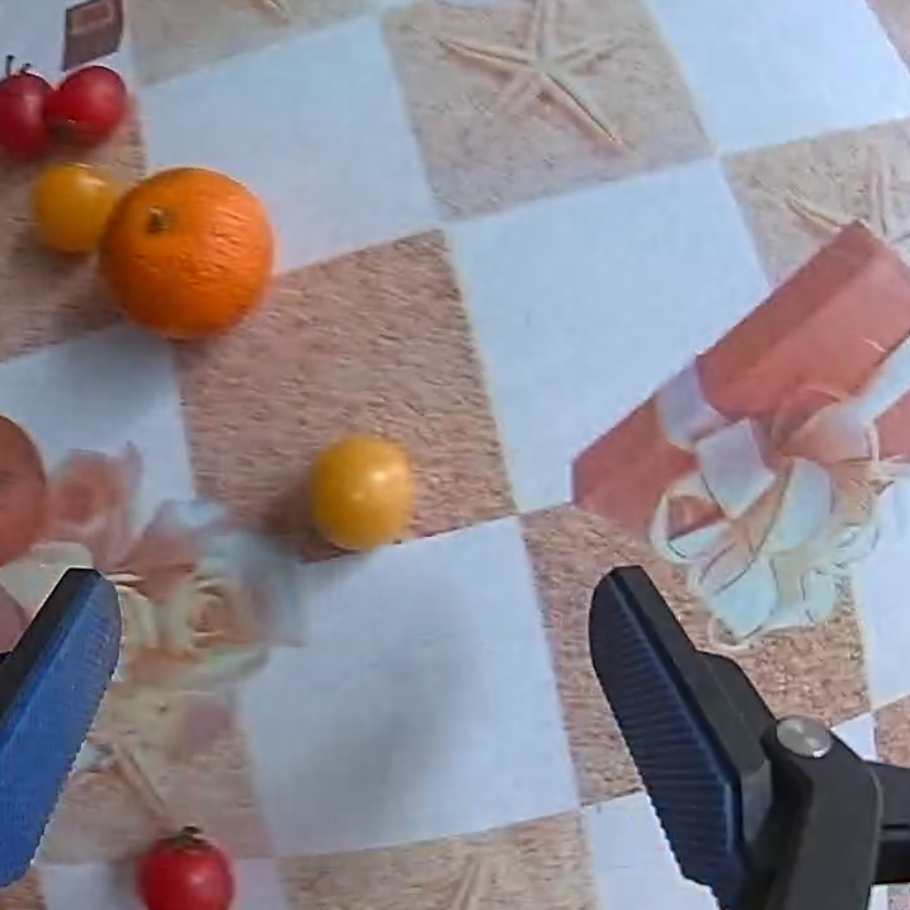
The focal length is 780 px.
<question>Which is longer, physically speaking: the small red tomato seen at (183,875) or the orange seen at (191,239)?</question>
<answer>The orange</answer>
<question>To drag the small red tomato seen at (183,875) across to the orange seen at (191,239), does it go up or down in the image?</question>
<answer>Up</answer>
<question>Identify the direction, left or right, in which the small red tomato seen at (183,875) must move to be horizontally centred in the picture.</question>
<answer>Right</answer>
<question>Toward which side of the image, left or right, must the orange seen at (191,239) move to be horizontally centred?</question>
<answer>Right</answer>
